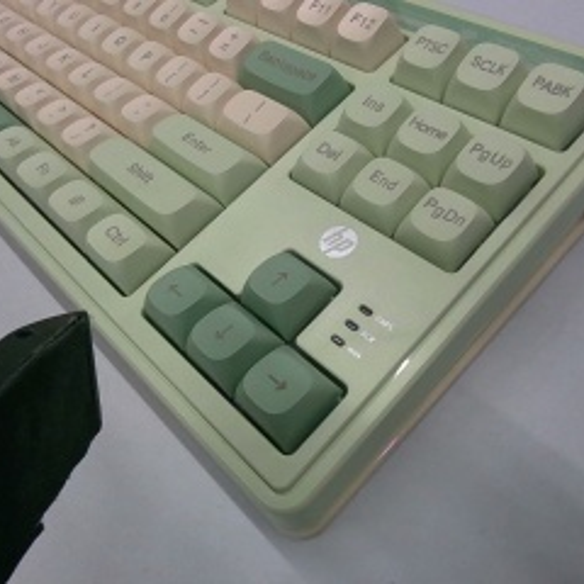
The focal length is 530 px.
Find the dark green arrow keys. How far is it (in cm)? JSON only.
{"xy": [246, 334], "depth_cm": 12.2}
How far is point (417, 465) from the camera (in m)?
0.128
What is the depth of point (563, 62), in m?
0.152
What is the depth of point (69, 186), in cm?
16.3
